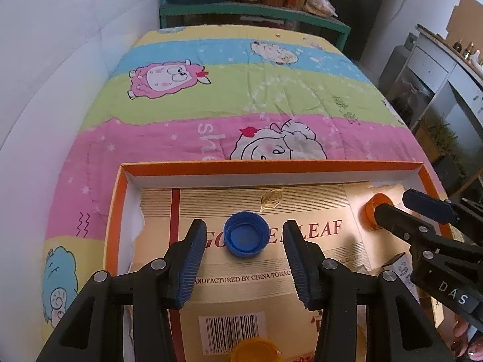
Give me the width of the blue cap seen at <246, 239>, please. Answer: Close to 3.1 centimeters.
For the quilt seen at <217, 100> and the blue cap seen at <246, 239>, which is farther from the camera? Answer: The quilt.
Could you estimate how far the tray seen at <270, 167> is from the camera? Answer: The depth is 15.0 centimeters.
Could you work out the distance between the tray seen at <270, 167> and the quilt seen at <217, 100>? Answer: Roughly 12.6 centimeters in a straight line.
